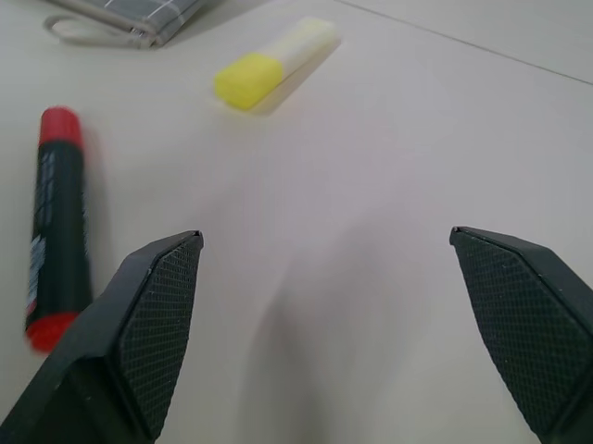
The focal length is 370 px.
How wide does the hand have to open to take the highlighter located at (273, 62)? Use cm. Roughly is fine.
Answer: roughly 2 centimetres
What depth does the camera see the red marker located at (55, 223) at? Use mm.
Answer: It's about 128 millimetres away.
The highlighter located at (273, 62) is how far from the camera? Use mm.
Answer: Around 208 millimetres.
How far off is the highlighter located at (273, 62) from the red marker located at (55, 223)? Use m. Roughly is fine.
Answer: It's about 0.14 metres.
